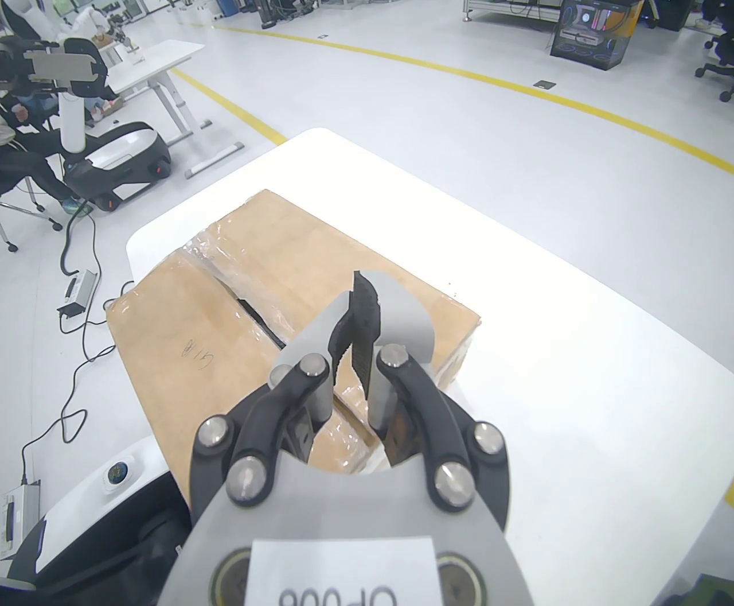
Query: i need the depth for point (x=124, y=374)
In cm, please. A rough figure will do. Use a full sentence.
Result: Point (x=124, y=374) is at a depth of 118 centimeters.
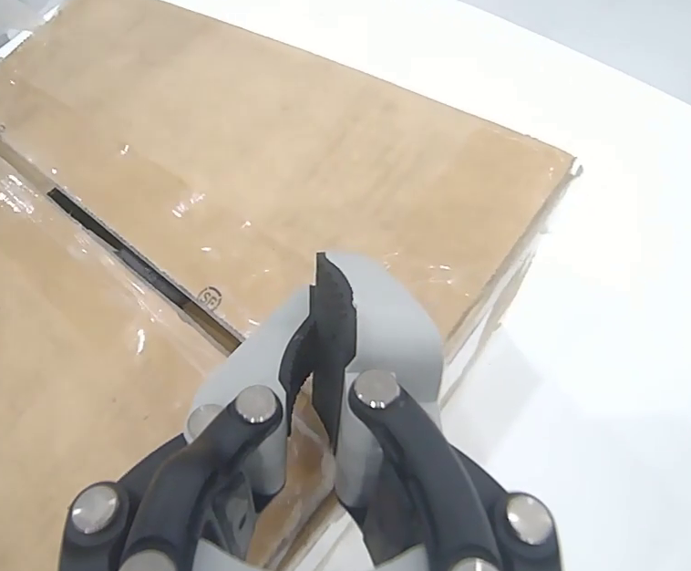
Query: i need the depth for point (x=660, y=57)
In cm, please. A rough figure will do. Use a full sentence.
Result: Point (x=660, y=57) is at a depth of 114 centimeters.
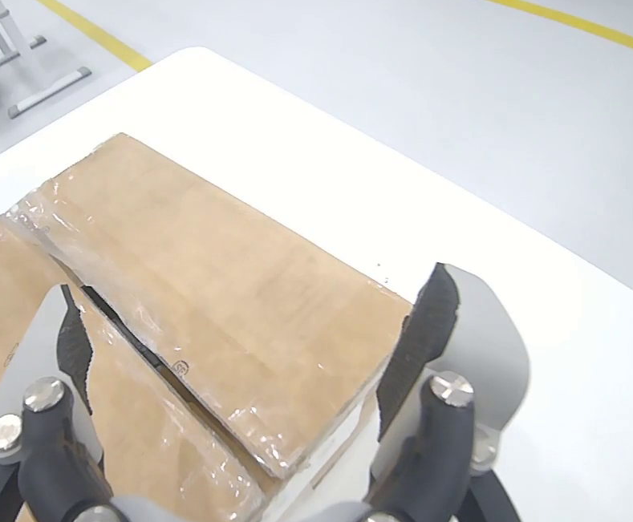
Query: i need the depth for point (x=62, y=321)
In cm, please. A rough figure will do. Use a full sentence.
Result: Point (x=62, y=321) is at a depth of 9 centimeters.
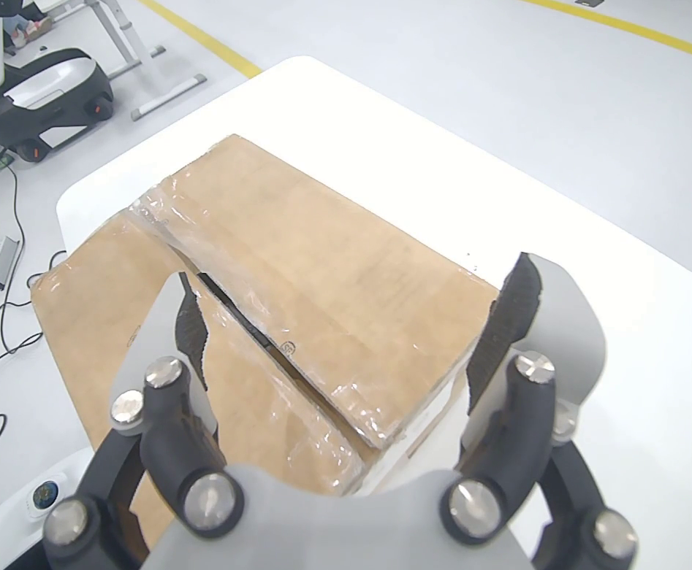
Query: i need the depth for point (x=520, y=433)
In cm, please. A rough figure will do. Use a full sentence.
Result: Point (x=520, y=433) is at a depth of 7 centimeters.
